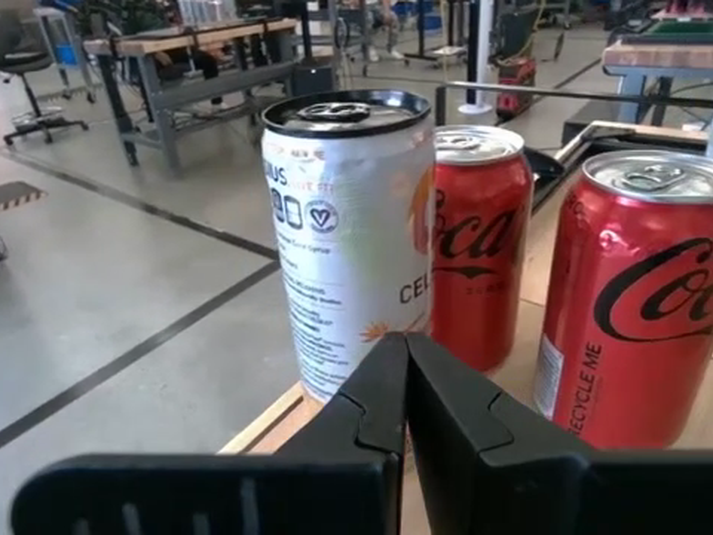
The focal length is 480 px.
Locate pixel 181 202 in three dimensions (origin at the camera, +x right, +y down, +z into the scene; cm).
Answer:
(-105.4, -39.1, 292.7)

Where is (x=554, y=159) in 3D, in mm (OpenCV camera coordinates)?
(233, -126, 560)

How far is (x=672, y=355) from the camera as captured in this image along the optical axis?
6.88 inches

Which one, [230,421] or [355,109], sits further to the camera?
[230,421]

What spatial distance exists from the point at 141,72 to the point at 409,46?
370.8cm

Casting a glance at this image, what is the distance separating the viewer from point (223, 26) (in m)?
3.177

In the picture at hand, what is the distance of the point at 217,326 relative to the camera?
1.831 m

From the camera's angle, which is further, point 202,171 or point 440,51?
point 440,51

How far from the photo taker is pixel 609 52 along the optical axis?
1.460m

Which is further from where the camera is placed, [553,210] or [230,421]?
[230,421]

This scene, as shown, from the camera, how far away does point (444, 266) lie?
222 mm

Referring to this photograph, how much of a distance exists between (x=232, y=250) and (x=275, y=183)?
2279 mm

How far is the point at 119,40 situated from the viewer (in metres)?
3.003

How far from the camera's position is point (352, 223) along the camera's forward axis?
0.146 m

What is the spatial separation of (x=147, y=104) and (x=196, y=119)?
54.2cm

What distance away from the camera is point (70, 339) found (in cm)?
182.7

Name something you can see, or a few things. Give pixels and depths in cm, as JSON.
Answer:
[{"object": "white can", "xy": [336, 237], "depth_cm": 14.8}]

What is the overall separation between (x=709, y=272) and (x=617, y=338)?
3.7 centimetres
